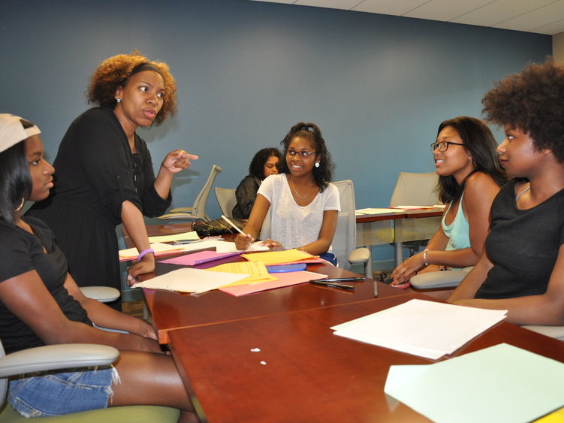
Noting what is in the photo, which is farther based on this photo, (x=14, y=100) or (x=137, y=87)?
(x=14, y=100)

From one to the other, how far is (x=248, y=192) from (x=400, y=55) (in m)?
3.16

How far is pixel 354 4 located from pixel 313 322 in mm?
5281

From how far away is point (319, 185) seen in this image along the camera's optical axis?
9.44 feet

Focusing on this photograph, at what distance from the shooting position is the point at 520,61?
681 centimetres

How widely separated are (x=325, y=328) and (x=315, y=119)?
4.85 metres

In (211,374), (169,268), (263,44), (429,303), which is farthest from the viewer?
(263,44)

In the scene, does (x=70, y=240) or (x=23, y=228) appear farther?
(x=70, y=240)

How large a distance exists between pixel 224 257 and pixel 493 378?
1.34 metres

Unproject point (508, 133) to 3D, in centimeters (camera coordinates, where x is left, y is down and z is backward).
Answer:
(-70, -24, -143)

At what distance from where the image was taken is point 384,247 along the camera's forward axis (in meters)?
5.98

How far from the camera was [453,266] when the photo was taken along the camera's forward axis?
215cm

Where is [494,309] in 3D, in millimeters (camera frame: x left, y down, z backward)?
(-563, 259, -1219)

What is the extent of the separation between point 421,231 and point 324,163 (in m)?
1.65

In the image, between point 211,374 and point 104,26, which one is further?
point 104,26

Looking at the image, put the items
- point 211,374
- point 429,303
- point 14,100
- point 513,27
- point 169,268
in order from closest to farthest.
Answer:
point 211,374, point 429,303, point 169,268, point 14,100, point 513,27

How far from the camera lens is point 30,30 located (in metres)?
4.48

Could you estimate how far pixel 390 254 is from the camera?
6028 millimetres

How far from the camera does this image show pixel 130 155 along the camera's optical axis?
1974mm

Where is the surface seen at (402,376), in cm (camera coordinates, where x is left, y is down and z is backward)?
(-19, 26, -73)

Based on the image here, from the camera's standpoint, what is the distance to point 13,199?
4.03 ft

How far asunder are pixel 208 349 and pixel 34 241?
70 cm

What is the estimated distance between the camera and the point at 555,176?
134 cm
